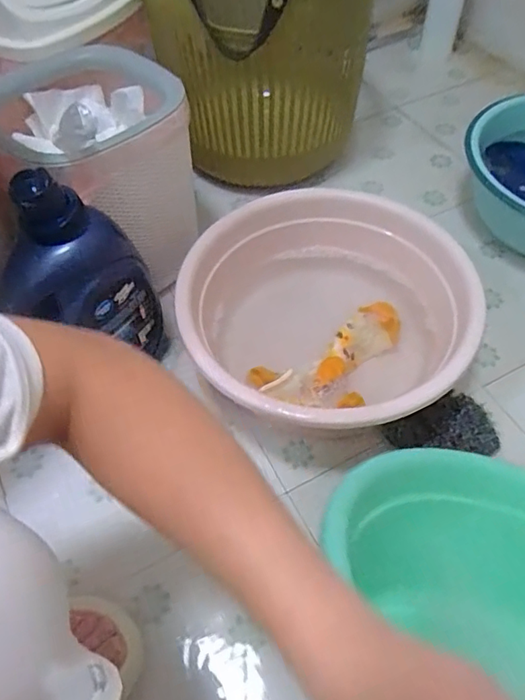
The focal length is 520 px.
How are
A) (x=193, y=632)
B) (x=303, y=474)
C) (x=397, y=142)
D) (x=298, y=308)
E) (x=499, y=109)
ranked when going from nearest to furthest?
(x=193, y=632) < (x=303, y=474) < (x=298, y=308) < (x=499, y=109) < (x=397, y=142)

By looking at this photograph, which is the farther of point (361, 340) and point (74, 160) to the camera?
point (361, 340)

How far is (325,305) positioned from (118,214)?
0.978 ft

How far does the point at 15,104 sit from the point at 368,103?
779mm

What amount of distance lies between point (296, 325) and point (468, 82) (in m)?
0.758

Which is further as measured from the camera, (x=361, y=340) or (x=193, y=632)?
(x=361, y=340)

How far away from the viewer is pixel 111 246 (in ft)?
1.827

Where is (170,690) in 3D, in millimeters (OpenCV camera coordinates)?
(-89, 330, 509)

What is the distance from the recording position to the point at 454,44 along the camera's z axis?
1.156m

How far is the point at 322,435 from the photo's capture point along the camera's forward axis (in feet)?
2.133

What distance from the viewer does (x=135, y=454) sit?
0.883ft

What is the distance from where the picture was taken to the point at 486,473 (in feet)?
1.662

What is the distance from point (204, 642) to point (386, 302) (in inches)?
18.41

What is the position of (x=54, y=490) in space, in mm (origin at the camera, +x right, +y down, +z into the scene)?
(-250, 169, 633)

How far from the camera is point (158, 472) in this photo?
270 millimetres

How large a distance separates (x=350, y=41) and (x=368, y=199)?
217 mm

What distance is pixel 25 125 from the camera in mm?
682

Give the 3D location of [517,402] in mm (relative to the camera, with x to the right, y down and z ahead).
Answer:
(335, 69, 685)

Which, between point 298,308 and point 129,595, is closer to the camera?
point 129,595

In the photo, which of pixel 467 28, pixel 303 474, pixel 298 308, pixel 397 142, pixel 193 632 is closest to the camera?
pixel 193 632

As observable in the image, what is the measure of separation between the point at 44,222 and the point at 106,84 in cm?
31.1

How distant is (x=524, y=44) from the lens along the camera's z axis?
3.450ft

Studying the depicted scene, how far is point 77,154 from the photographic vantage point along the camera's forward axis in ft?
1.862
